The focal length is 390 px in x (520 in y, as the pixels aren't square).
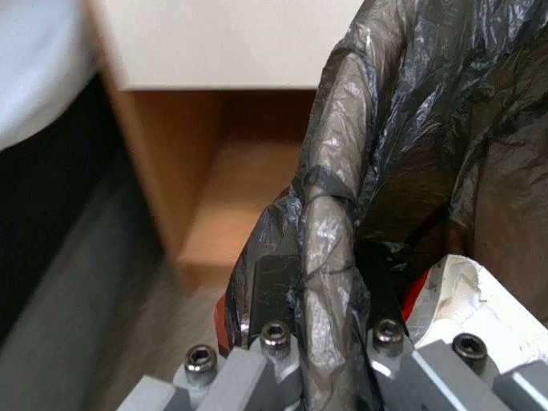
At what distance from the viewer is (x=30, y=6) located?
12.23 inches

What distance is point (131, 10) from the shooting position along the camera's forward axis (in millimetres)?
336

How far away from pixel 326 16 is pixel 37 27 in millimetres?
230

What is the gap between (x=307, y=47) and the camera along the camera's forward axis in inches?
13.27

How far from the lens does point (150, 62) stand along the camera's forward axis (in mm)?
368

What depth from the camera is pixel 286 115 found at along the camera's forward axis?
692 millimetres

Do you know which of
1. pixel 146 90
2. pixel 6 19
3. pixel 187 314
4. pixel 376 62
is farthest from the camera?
pixel 187 314

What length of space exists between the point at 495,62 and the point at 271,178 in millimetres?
462

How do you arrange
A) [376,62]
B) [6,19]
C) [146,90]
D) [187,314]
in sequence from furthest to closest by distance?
1. [187,314]
2. [146,90]
3. [6,19]
4. [376,62]

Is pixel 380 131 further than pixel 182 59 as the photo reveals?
No

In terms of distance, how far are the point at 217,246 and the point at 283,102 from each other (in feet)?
0.863

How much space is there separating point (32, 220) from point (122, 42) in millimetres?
155

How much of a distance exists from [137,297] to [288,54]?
355 mm

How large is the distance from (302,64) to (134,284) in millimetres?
352

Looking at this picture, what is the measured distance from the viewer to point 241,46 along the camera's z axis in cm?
34.6

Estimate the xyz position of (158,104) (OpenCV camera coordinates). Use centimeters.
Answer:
(-13.4, -8.8, 46.1)

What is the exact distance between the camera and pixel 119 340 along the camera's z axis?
52.2cm

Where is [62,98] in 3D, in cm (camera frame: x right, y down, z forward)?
(-18.0, -6.8, 33.9)

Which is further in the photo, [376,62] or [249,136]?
[249,136]

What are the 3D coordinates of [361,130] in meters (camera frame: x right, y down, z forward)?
(0.027, -0.018, 0.122)

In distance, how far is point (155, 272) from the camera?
0.581 meters

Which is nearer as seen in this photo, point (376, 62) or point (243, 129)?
point (376, 62)

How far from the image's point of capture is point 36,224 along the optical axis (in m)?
0.385
